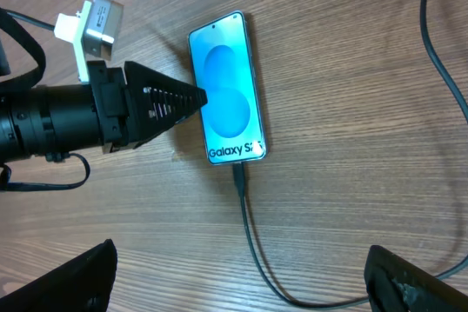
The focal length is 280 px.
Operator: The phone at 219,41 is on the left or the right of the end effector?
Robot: left
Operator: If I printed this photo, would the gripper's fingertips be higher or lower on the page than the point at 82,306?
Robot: higher
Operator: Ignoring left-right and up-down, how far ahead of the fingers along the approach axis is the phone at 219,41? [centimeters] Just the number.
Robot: 24
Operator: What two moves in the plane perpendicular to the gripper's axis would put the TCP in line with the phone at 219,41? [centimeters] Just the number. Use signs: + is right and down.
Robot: [-2, -6]
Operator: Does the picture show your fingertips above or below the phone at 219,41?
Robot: below
